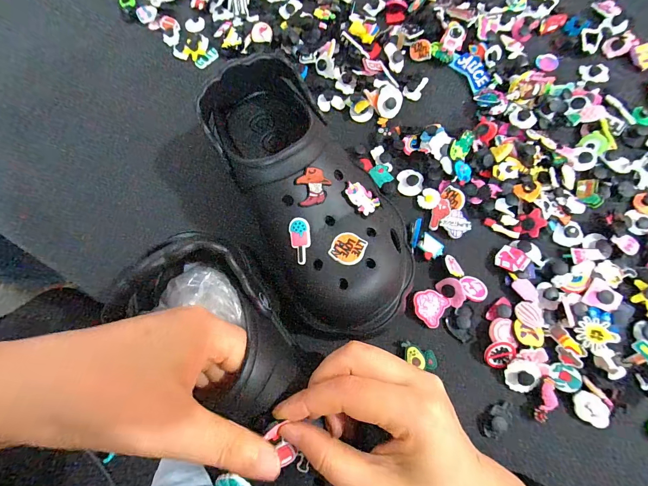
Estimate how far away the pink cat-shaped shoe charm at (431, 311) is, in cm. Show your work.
Edge pixels: (413, 297), (443, 314)
True size: about 3.1 cm
Apparent size = sqrt((443 - 413)^2 + (314 - 297)^2) = 34 px
Focal length: about 320 px
Depth = focal length * true size / apparent size = 320 * 3.1 / 34 = 29.2 cm
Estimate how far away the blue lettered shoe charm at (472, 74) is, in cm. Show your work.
Edge pixels: (455, 53), (484, 88)
True size: about 5.0 cm
Apparent size = sqrt((484 - 455)^2 + (88 - 53)^2) = 45 px
Depth = focal length * true size / apparent size = 320 * 5.0 / 45 = 35.6 cm
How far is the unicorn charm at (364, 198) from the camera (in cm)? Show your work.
Edge pixels: (346, 183), (376, 209)
True size: about 2.9 cm
Apparent size = sqrt((376 - 346)^2 + (209 - 183)^2) = 40 px
Depth = focal length * true size / apparent size = 320 * 2.9 / 40 = 23.2 cm
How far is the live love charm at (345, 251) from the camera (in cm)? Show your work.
Edge pixels: (332, 240), (363, 257)
True size: about 2.5 cm
Apparent size = sqrt((363 - 332)^2 + (257 - 240)^2) = 35 px
Depth = focal length * true size / apparent size = 320 * 2.5 / 35 = 22.9 cm
